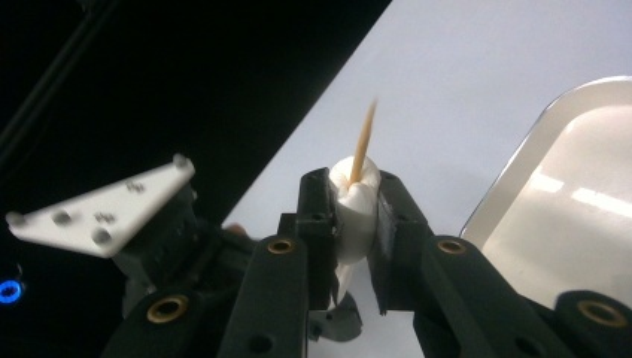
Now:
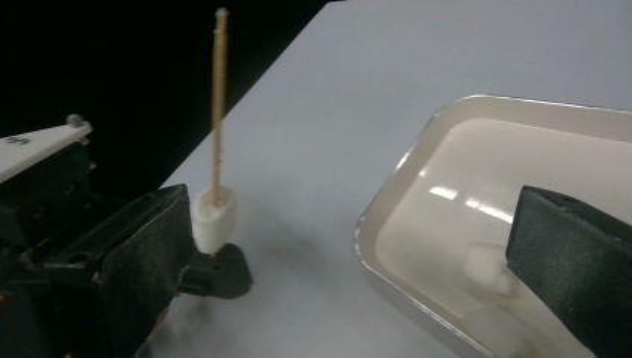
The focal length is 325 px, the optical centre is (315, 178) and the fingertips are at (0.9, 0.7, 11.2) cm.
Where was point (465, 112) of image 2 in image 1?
[593, 99]
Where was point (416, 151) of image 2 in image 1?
[534, 142]
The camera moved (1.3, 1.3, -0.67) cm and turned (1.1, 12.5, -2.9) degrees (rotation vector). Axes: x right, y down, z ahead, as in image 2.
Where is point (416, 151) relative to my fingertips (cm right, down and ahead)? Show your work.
Match in image 1: (534, 142)
Lens distortion: too large to triangulate
Estimated depth: about 24.2 cm
Right of the camera = (x - centre x) * depth / focal length = (416 - 315) * 24.2 / 325 = 7.5 cm
Down from the camera = (y - centre y) * depth / focal length = (151 - 178) * 24.2 / 325 = -2.0 cm
Offset = (right, down, depth) - fingertips = (7.5, -2.0, 24.2) - (0.9, 0.7, 11.2) = (6.6, -2.7, 13.0) cm
Between the fingers? no
